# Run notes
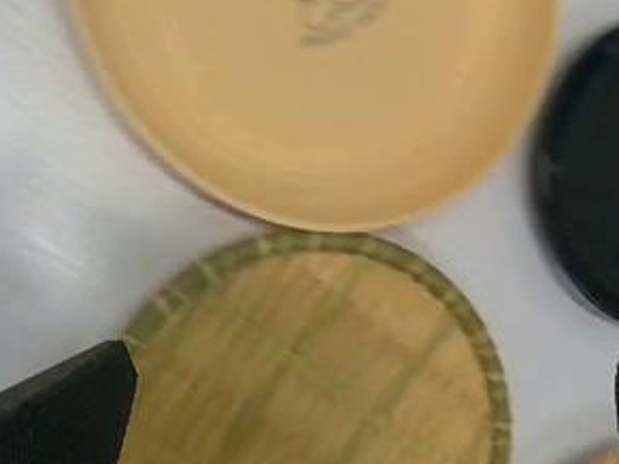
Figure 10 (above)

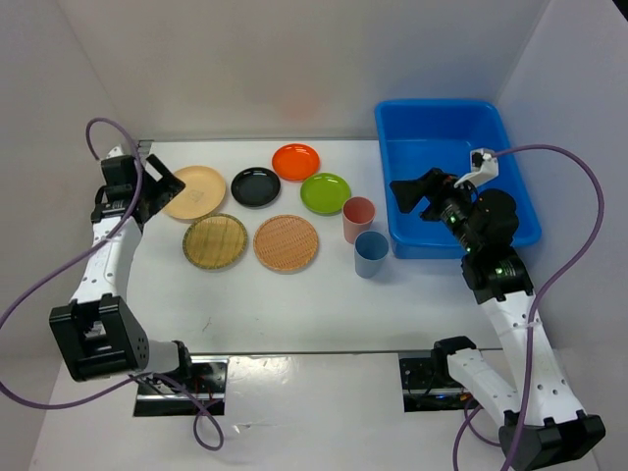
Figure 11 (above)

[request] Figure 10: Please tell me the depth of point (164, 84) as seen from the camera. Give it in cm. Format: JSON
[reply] {"value_cm": 31.8}
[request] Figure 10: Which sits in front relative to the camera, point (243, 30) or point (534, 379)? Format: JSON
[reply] {"value": "point (243, 30)"}
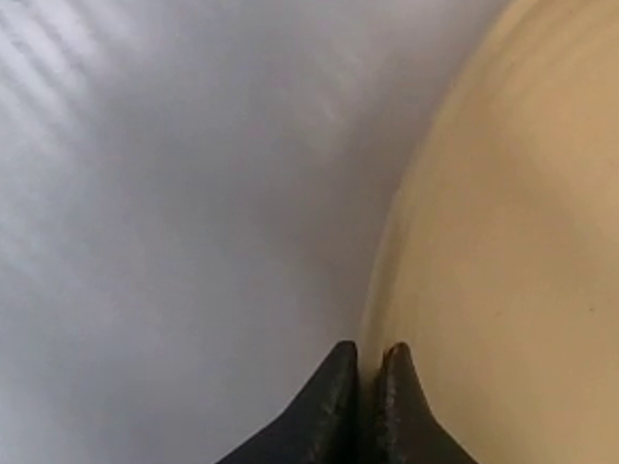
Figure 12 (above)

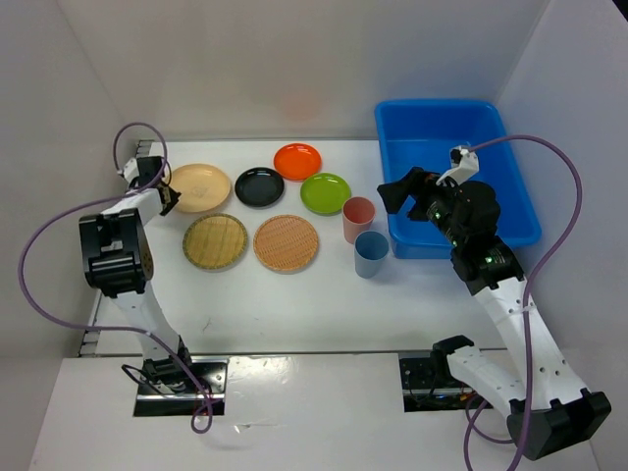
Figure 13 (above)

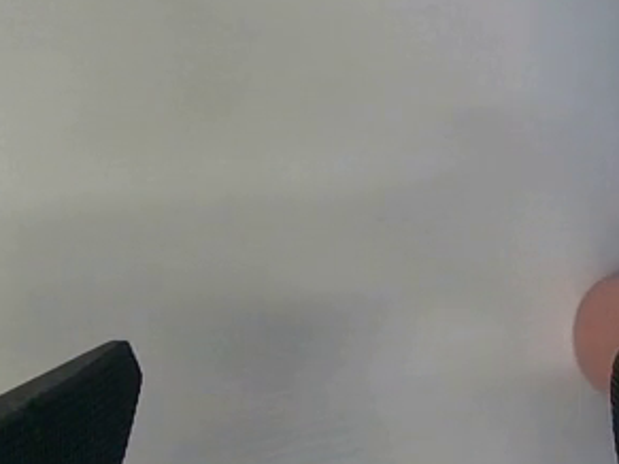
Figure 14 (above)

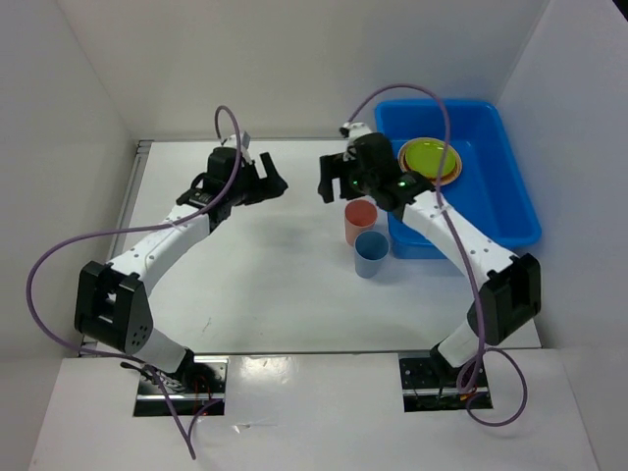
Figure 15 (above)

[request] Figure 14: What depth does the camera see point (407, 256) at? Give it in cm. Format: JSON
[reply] {"value_cm": 35.9}
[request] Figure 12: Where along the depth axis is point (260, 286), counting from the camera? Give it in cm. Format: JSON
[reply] {"value_cm": 17.5}
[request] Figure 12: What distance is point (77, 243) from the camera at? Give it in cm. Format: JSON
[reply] {"value_cm": 16.9}
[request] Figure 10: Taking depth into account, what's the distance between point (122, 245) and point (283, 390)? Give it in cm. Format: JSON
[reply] {"value_cm": 8.2}
